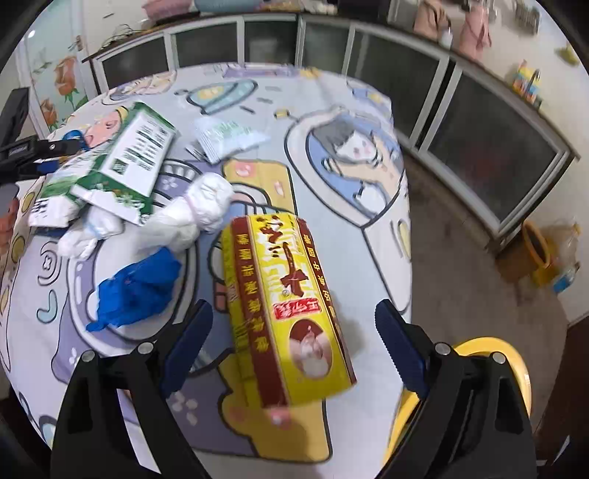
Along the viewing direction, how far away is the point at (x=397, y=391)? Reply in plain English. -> Roughly 0.131 m.
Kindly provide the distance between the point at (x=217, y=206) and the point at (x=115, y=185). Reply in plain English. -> Somewhere around 0.099 m.
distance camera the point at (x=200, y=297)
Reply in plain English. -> I'd say 0.149 m.
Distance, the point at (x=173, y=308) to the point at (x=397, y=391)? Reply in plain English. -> It comes to 0.178 m.
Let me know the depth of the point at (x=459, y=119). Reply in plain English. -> 0.720 m or so.
